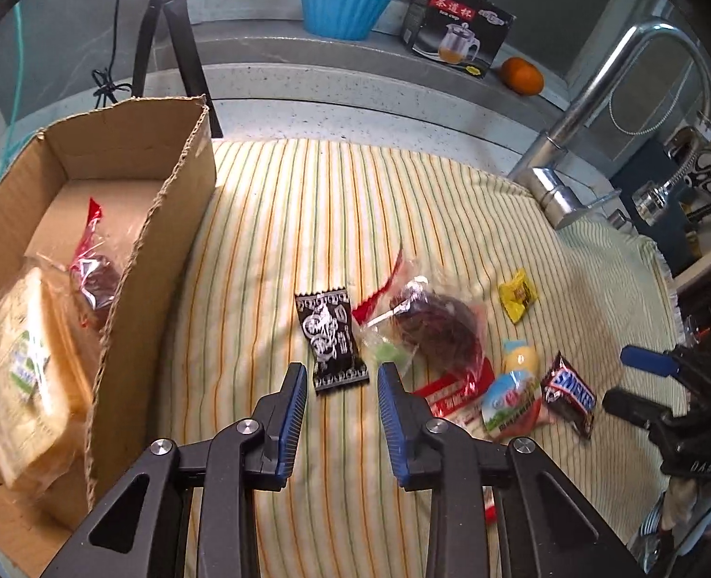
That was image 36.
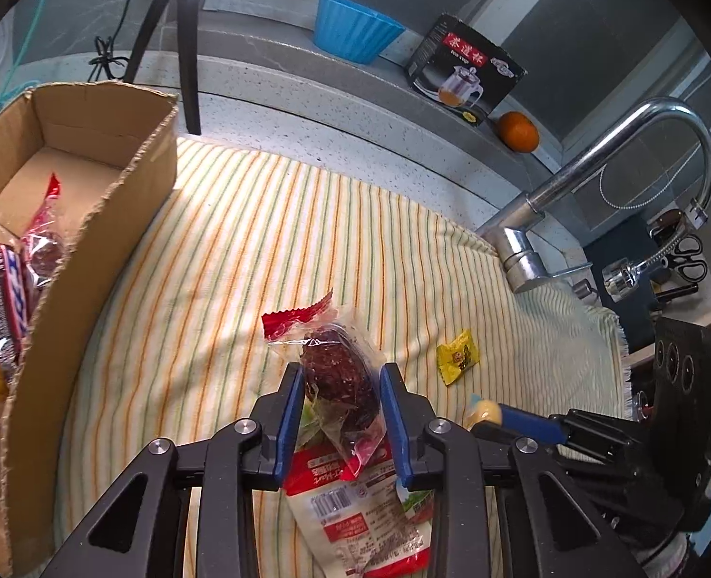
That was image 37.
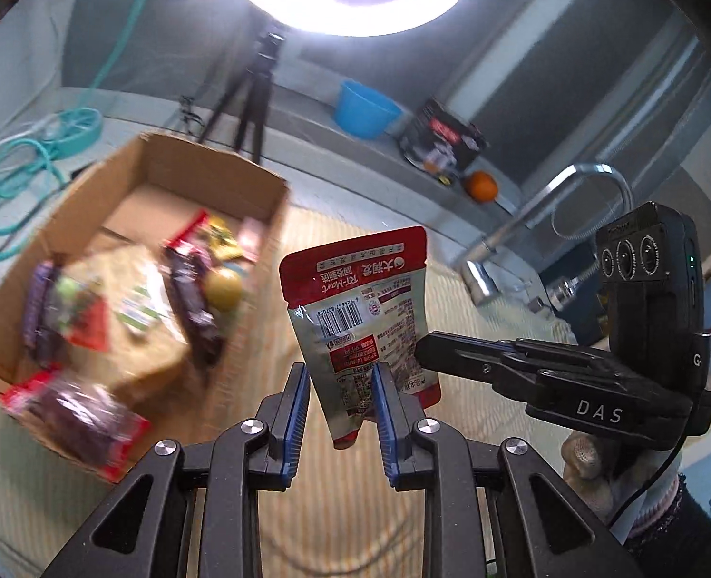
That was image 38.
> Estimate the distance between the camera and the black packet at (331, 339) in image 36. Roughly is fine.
6 inches
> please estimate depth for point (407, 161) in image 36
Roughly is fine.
9 inches
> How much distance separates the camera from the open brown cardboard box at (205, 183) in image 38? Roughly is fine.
10 inches
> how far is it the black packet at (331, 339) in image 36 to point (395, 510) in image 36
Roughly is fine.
4 inches
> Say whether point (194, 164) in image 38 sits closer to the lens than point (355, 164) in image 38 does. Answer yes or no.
yes
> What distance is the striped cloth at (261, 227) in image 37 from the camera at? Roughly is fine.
7 inches
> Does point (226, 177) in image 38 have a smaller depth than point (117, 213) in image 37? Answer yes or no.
no
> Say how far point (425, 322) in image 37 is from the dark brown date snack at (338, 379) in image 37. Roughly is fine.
4 inches
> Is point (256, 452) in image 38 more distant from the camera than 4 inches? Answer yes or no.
no
